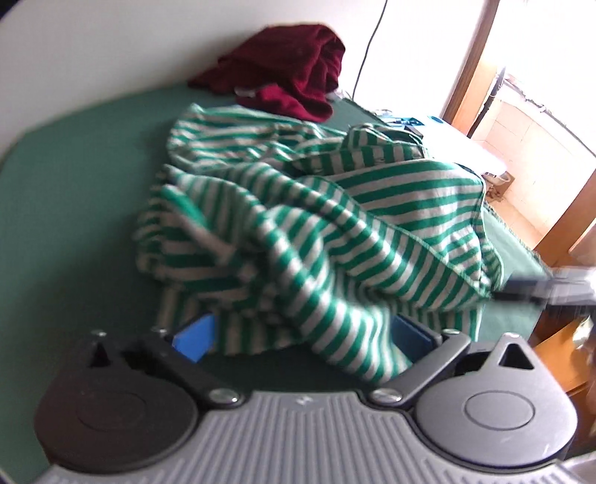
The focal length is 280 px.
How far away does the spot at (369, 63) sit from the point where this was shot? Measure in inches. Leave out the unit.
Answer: 27.7
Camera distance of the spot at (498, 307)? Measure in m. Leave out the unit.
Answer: 0.273
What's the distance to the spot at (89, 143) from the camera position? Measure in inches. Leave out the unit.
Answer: 12.4
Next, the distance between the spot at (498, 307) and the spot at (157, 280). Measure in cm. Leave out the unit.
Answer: 36.9
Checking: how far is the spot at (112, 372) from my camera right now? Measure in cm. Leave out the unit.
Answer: 5.8
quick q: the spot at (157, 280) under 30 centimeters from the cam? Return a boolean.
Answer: True
